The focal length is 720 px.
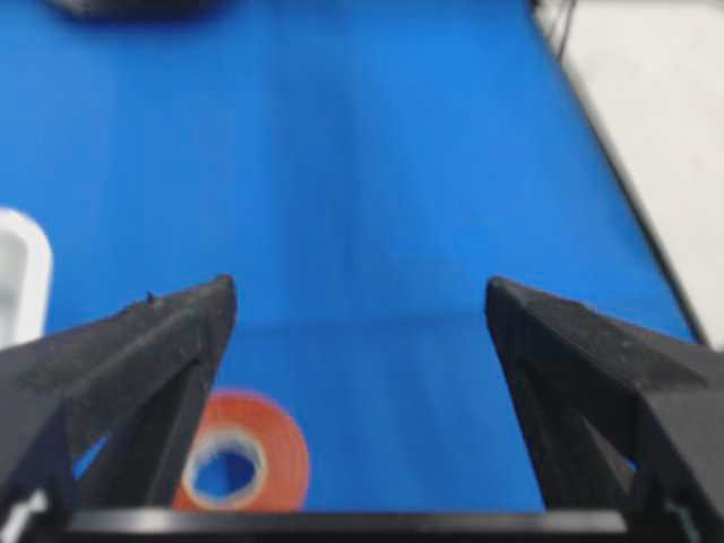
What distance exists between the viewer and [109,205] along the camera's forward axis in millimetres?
447

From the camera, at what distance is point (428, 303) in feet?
1.401

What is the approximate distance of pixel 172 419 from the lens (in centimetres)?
13.5

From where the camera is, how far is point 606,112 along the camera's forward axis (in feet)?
1.837

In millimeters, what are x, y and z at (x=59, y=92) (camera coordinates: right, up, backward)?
(-204, 123, -505)

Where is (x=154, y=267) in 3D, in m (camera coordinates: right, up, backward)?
(-0.114, 0.000, -0.422)

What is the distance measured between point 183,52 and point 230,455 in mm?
329

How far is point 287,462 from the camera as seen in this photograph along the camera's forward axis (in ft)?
1.025

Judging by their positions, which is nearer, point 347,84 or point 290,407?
point 290,407

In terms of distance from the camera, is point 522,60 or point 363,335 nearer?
point 363,335

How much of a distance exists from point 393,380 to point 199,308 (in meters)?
0.266

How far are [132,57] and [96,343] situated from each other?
471 mm

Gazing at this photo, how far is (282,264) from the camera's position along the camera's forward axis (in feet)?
1.423

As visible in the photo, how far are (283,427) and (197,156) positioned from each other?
230mm

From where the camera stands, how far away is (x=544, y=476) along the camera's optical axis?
5.09 inches

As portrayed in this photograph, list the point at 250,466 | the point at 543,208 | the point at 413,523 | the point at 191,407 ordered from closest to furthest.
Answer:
the point at 413,523
the point at 191,407
the point at 250,466
the point at 543,208

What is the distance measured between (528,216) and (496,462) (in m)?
0.178

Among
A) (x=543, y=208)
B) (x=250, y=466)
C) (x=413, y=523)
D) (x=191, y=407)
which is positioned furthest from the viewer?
(x=543, y=208)

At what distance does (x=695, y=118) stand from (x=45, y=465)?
1.929 feet

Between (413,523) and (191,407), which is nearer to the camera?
(413,523)

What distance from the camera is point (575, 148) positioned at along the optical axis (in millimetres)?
528

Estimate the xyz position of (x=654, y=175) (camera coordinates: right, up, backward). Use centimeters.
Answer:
(22.1, 6.6, -51.9)

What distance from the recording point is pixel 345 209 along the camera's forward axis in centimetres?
46.6
